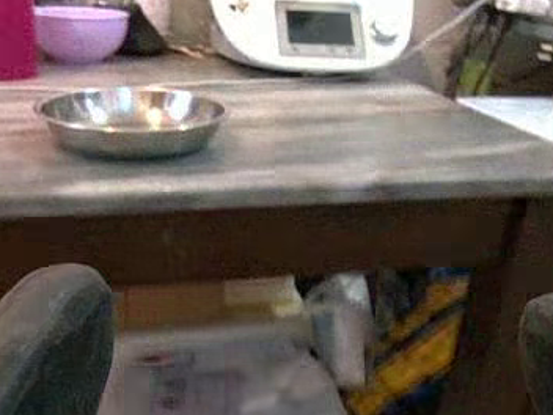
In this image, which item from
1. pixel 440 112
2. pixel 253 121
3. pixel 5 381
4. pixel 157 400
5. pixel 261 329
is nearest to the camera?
pixel 5 381

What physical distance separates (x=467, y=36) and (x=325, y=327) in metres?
0.567

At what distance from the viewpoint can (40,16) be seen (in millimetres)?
835

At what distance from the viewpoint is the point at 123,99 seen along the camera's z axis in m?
0.586

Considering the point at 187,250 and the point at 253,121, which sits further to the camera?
the point at 253,121

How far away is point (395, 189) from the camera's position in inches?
19.82

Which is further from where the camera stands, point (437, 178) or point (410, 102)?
point (410, 102)

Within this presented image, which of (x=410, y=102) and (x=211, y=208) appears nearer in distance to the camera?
(x=211, y=208)

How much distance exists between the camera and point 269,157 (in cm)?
53.4

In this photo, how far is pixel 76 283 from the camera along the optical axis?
3.52 inches

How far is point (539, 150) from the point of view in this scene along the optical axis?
61.5 centimetres

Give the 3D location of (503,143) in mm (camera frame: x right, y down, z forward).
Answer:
(223, -62, 628)

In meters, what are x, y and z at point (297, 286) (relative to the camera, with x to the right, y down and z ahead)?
(0.040, 0.149, 1.183)

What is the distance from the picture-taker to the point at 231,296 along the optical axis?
1.094 meters

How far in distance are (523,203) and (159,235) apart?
326 millimetres

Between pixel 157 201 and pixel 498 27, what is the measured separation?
0.806m

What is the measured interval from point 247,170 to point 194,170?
0.041 meters

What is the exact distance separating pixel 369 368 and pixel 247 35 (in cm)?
55.3

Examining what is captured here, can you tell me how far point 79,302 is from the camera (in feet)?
0.280

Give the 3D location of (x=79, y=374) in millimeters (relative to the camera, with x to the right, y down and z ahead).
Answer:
(-26, 22, 82)

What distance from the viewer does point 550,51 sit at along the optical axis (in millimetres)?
942

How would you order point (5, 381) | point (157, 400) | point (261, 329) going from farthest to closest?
point (261, 329) > point (157, 400) > point (5, 381)

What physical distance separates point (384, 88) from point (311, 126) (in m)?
0.255
